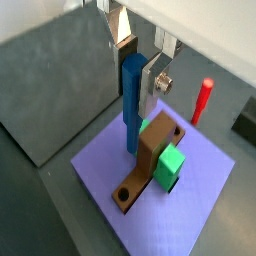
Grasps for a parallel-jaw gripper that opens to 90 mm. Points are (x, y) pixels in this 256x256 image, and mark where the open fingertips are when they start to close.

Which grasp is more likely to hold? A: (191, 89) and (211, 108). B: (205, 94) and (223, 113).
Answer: A

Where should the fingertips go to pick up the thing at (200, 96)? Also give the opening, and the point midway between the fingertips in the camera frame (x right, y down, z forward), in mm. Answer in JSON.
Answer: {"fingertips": [[194, 91], [212, 101]], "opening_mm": 43, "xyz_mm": [184, -58, 366]}

